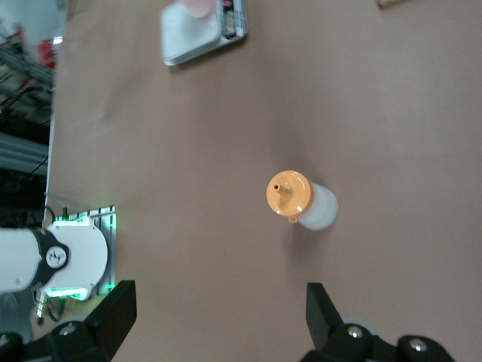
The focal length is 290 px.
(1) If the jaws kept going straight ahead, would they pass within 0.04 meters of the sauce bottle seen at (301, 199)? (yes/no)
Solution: no
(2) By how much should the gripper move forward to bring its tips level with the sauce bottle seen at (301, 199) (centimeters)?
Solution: about 16.7 centimeters
